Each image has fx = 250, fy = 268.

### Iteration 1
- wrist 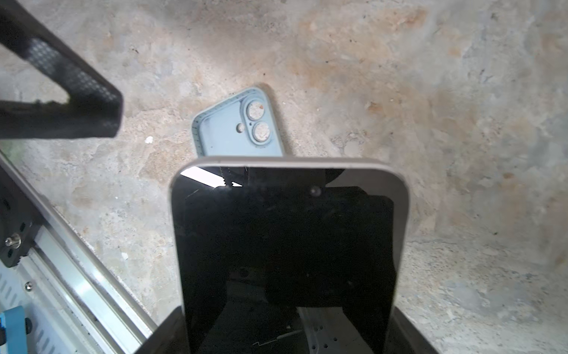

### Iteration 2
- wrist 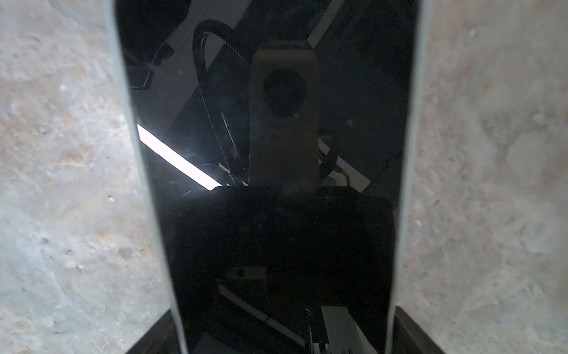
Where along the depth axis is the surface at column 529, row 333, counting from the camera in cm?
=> 9.9
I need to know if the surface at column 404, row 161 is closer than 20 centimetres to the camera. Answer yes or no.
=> yes
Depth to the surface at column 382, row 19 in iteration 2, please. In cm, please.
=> 6.8
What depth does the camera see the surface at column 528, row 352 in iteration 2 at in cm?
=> 10.2
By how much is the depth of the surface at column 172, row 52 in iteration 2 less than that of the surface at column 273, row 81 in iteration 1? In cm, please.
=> 13.5
